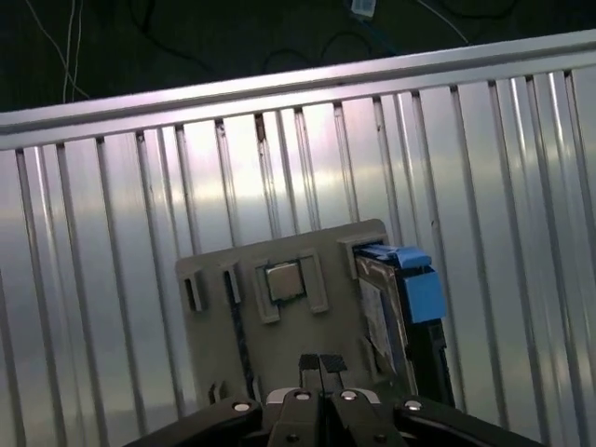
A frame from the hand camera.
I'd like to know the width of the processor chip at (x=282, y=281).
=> 3.1 cm.
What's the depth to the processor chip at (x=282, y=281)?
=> 34.9 cm.
